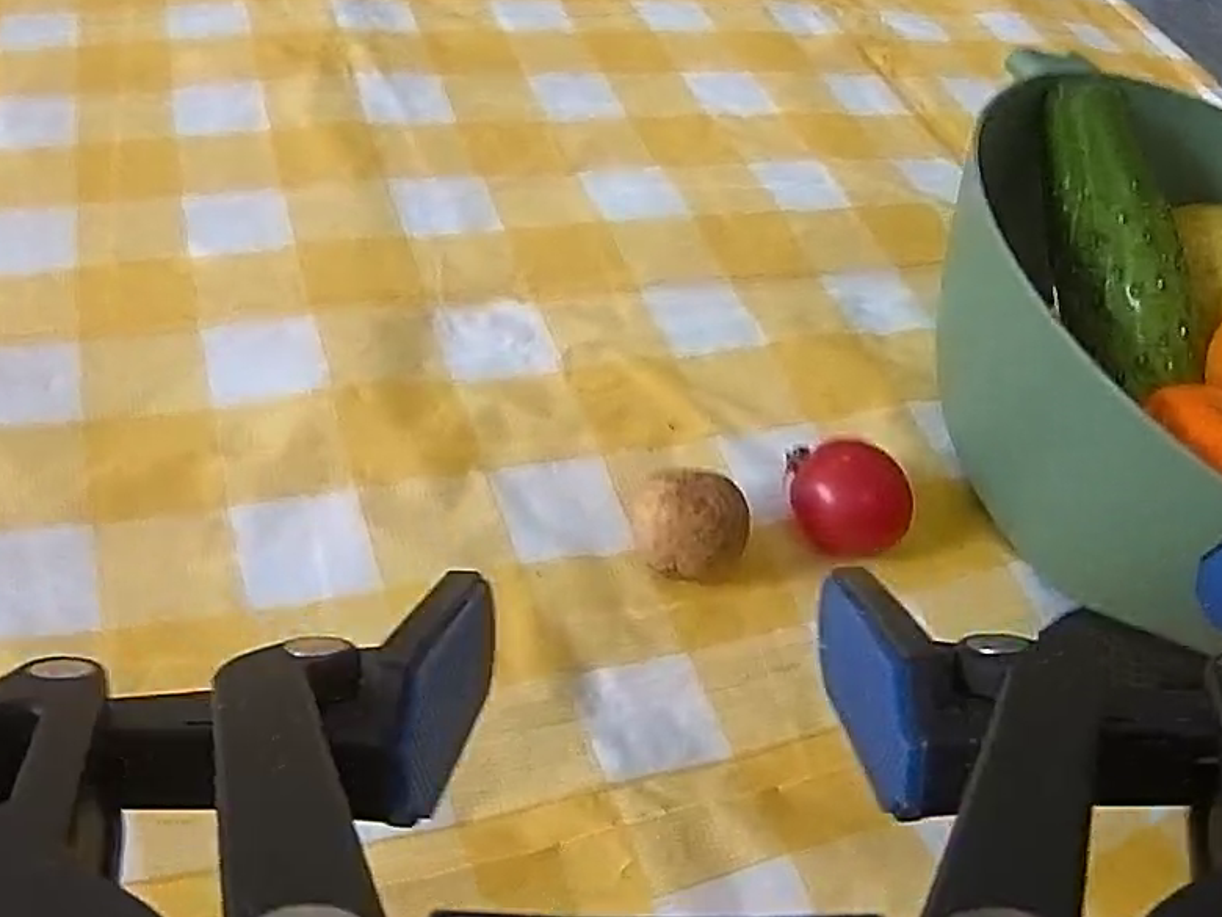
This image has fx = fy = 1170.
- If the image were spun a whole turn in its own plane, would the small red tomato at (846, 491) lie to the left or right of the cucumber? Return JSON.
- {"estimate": "left"}
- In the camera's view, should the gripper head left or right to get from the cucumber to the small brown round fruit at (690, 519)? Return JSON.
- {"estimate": "left"}
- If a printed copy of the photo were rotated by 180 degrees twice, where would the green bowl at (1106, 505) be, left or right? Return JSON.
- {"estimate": "right"}
